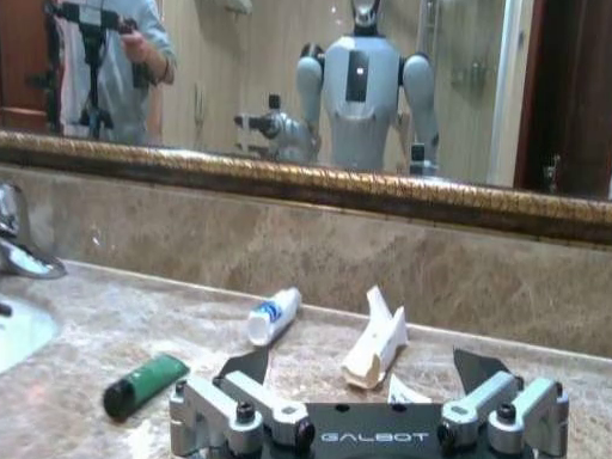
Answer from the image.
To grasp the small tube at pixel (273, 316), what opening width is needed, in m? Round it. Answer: 0.04 m
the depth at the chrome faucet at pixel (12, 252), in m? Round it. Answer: 0.64 m
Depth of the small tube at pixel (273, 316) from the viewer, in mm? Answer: 516 mm
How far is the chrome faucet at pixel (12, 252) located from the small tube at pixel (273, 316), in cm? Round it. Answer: 48 cm
